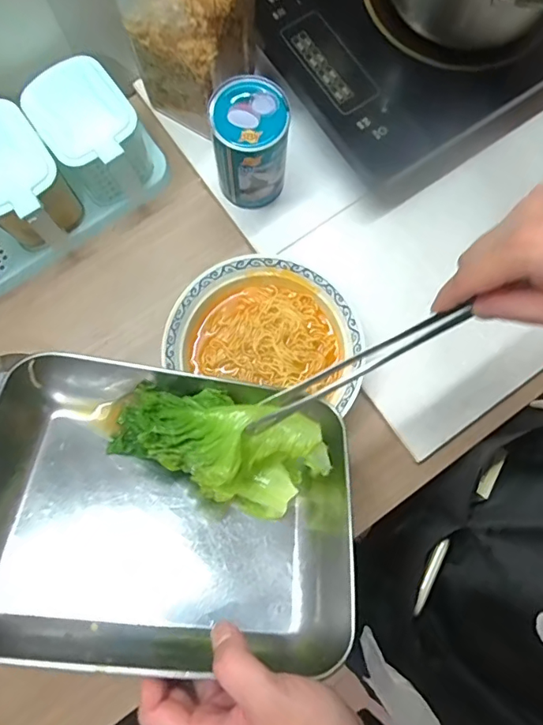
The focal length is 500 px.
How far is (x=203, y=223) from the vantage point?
56.9cm

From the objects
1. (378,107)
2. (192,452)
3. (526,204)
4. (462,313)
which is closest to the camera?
(526,204)

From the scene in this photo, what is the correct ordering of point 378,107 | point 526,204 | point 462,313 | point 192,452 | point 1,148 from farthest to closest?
point 378,107
point 1,148
point 192,452
point 462,313
point 526,204

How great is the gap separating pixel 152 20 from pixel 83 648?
499 millimetres

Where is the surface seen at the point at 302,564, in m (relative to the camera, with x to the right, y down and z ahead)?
(0.024, 0.153, 0.375)

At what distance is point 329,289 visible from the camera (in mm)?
478

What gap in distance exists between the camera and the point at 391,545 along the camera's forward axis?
605 millimetres

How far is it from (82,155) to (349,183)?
0.901 ft

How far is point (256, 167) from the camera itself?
47.0 cm

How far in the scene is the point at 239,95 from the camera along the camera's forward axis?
0.452 meters

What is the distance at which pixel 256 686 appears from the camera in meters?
0.268

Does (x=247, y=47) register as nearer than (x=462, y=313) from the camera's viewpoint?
No

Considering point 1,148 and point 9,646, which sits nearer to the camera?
point 9,646

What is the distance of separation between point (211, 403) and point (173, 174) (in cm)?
30.8

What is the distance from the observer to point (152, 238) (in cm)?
56.8

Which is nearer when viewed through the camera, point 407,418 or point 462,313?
point 462,313

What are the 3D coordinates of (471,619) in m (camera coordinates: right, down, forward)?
(0.141, 0.182, 0.350)

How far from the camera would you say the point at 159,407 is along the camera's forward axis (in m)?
0.367

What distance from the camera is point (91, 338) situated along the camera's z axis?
0.533 m

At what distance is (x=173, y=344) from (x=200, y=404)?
10.5cm

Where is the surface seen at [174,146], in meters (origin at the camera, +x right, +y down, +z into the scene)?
(-0.111, -0.246, 0.565)

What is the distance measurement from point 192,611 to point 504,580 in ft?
0.678

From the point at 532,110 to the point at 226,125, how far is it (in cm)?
33.0
